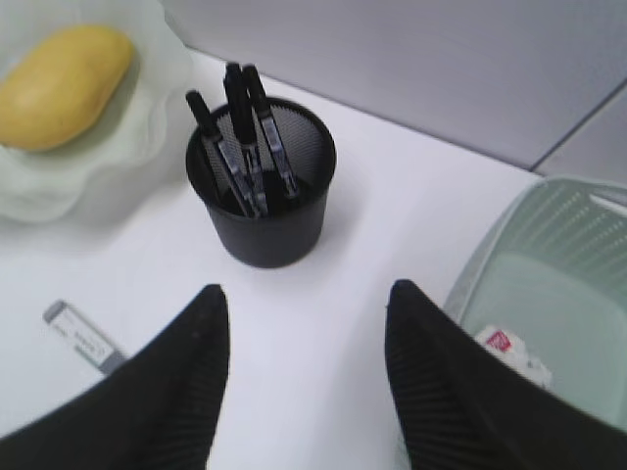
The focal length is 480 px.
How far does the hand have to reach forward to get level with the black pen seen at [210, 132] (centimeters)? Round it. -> 16 cm
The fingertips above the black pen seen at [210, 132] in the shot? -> no
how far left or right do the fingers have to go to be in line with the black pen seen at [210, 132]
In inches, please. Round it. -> left by 2 in
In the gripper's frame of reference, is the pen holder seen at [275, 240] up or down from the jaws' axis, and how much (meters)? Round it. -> down by 0.05 m
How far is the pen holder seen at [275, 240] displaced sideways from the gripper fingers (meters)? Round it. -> left by 0.02 m
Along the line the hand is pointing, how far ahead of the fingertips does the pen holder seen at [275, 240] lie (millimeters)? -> 150 mm
